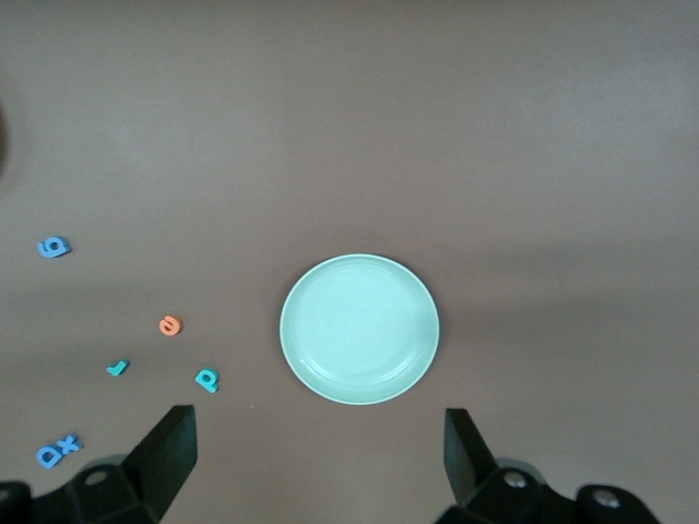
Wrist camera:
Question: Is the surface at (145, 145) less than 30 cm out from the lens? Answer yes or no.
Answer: No

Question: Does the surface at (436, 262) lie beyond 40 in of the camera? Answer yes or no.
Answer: No

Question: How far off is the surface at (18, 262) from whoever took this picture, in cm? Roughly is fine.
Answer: Close to 54 cm.

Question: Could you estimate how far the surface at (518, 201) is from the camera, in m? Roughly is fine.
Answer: That's 0.52 m.

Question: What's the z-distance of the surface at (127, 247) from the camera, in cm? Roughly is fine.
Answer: Approximately 54 cm.

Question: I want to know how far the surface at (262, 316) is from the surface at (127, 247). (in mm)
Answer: It's about 193 mm.

